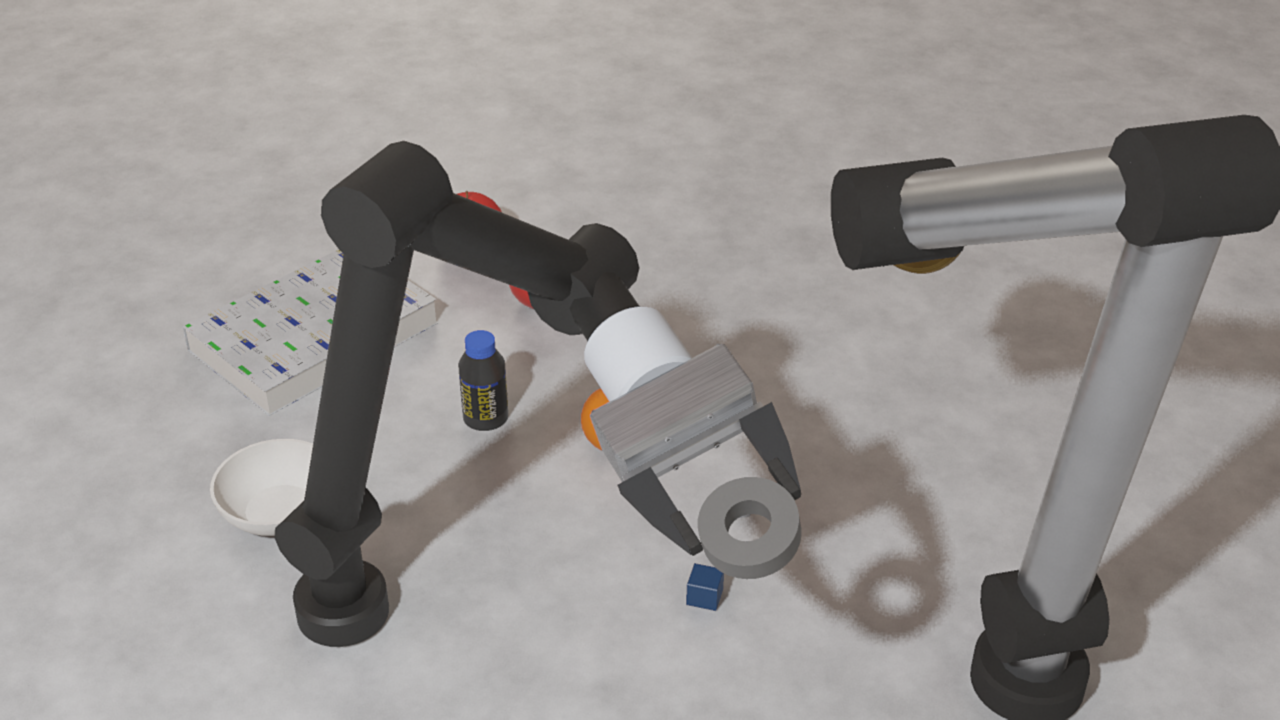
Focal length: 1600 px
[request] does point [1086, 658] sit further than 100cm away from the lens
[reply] yep
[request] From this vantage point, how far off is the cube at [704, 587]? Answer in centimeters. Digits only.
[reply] 142
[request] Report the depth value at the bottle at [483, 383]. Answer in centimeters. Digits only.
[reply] 158
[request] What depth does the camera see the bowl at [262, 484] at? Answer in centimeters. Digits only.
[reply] 155
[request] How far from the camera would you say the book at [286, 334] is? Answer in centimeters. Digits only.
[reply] 169
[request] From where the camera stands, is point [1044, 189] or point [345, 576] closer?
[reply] point [1044, 189]
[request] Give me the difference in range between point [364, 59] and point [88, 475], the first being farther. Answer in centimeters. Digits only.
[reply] 66
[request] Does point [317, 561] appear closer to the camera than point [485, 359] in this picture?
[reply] yep
